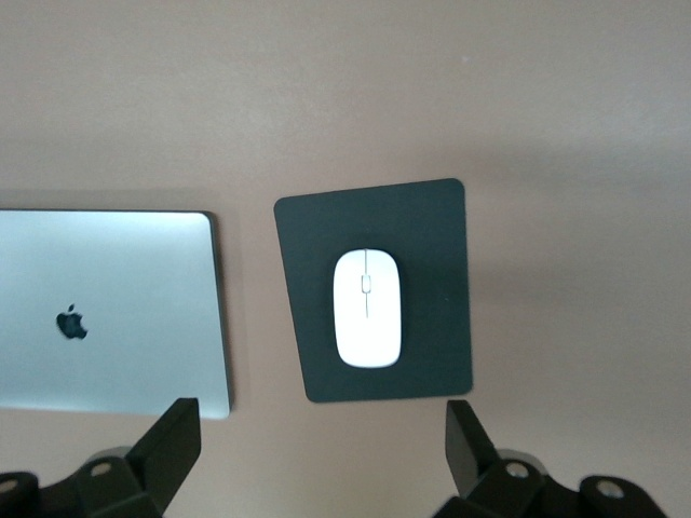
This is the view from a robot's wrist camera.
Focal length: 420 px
Along the camera's viewing axis, the closed silver laptop at pixel (108, 313) is 40 cm out.
From where the picture was taken, the white mouse at pixel (369, 308) is about 37 cm away.
The distance from the camera to the spot at pixel (129, 363) is 41 cm.
The distance between the lens and the spot at pixel (499, 353) is 39 cm.
A string stretched from the spot at pixel (50, 44) to the white mouse at pixel (369, 308) would measure 35 cm.
